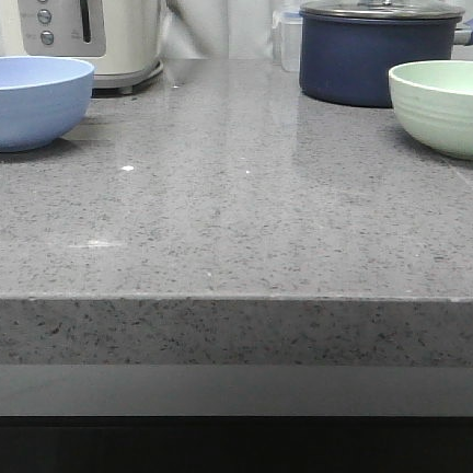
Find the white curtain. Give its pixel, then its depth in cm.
(219, 2), 83.6 cm
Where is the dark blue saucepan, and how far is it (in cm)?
(350, 45), 52.8 cm
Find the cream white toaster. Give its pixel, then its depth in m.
(96, 7), 0.542 m
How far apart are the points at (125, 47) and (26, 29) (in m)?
0.100
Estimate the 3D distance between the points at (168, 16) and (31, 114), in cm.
56.1
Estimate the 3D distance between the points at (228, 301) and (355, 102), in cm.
35.7
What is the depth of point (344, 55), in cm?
53.3
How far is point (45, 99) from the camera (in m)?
0.383
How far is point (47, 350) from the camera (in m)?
0.255
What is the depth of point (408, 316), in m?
0.247
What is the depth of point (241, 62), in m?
0.830
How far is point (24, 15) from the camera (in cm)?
54.6
